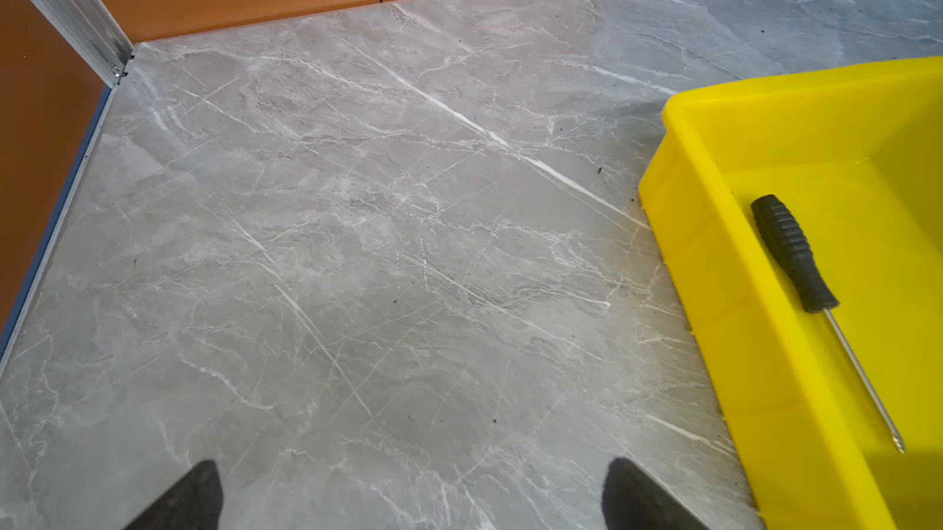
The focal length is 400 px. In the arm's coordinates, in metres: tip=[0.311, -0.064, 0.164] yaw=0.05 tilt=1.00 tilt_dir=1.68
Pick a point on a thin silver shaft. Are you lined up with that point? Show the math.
Thin silver shaft: at (838, 331)
Going straight down, the gripper lands at: (441, 497)
Offset right in the image ≈ 0.234 m
Offset up in the image ≈ 0.074 m
Image right, in the arm's axes = (cos(yaw), sin(yaw)) = (cos(0.05), sin(0.05)) = (0.999, 0.050)
Image up, in the arm's axes = (-sin(yaw), cos(yaw)) = (-0.050, 0.999)
Move = offset right * image right + offset up * image up = 0.234 * (0.999, 0.050) + 0.074 * (-0.050, 0.999) = (0.230, 0.086) m
New position = tip + move = (0.311, -0.064) + (0.230, 0.086) = (0.541, 0.022) m
Length of the move = sqrt(0.230^2 + 0.086^2) = 0.246 m
Lined up (within 0.02 m)? 0.246 >= 0.02, so no
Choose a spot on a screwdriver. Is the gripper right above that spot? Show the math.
Screwdriver: at (779, 228)
Going straight down, the gripper lands at: (441, 497)
Offset right in the image ≈ 0.220 m
Offset up in the image ≈ 0.134 m
Image right, in the arm's axes = (cos(yaw), sin(yaw)) = (cos(0.05), sin(0.05)) = (0.999, 0.050)
Image up, in the arm's axes = (-sin(yaw), cos(yaw)) = (-0.050, 0.999)
Move = offset right * image right + offset up * image up = 0.220 * (0.999, 0.050) + 0.134 * (-0.050, 0.999) = (0.213, 0.145) m
New position = tip + move = (0.311, -0.064) + (0.213, 0.145) = (0.524, 0.081) m
Length of the move = sqrt(0.213^2 + 0.145^2) = 0.258 m
Lined up (within 0.02 m)? 0.258 >= 0.02, so no
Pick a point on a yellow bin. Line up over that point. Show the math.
Yellow bin: at (865, 142)
Going straight down, the gripper lands at: (441, 497)
Offset right in the image ≈ 0.299 m
Offset up in the image ≈ 0.192 m
Image right, in the arm's axes = (cos(yaw), sin(yaw)) = (cos(0.05), sin(0.05)) = (0.999, 0.050)
Image up, in the arm's axes = (-sin(yaw), cos(yaw)) = (-0.050, 0.999)
Move = offset right * image right + offset up * image up = 0.299 * (0.999, 0.050) + 0.192 * (-0.050, 0.999) = (0.289, 0.207) m
New position = tip + move = (0.311, -0.064) + (0.289, 0.207) = (0.600, 0.143) m
Length of the move = sqrt(0.289^2 + 0.207^2) = 0.355 m
Lined up to begin with (within 0.02 m)? 0.355 >= 0.02, so no
